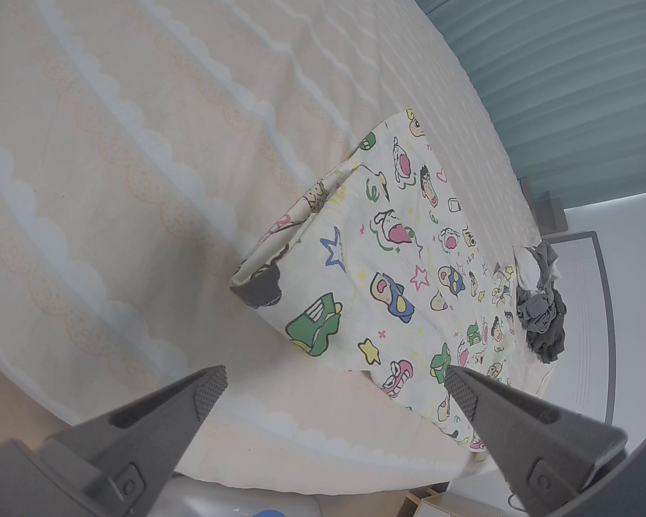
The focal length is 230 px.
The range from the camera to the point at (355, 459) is sixteen centimetres.
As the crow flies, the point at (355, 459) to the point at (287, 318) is sixteen centimetres.
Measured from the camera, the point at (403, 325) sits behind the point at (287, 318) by six centimetres.
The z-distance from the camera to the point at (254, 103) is fifteen centimetres.
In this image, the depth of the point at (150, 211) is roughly eleven centimetres.
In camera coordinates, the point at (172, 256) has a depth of eleven centimetres.
